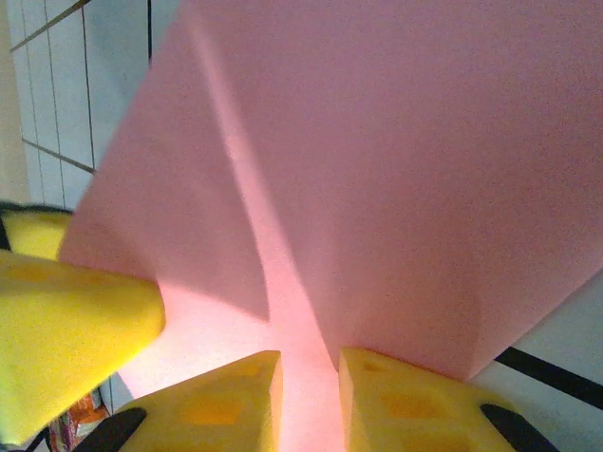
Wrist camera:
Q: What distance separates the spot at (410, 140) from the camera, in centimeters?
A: 8 centimeters.
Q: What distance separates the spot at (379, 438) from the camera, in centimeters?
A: 5 centimeters.
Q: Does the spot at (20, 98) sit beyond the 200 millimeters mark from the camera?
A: Yep.
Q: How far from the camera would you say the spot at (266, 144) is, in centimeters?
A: 11 centimeters.
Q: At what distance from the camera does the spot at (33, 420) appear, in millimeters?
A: 81 millimeters.
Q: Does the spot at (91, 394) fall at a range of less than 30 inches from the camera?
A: Yep.
